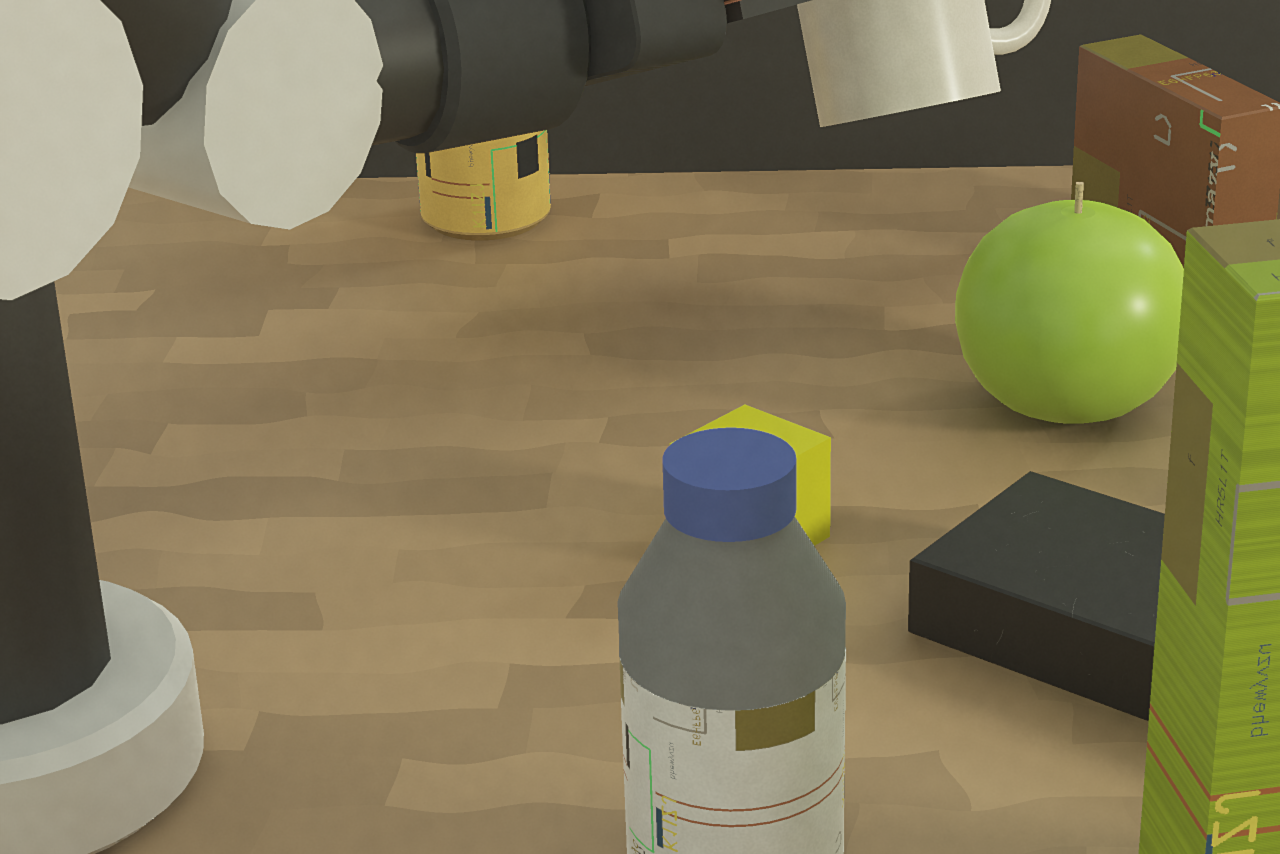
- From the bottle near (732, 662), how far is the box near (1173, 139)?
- 43.2 centimetres.
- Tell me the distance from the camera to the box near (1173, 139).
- 90.5 centimetres.
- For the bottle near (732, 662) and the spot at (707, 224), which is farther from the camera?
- The spot at (707, 224).
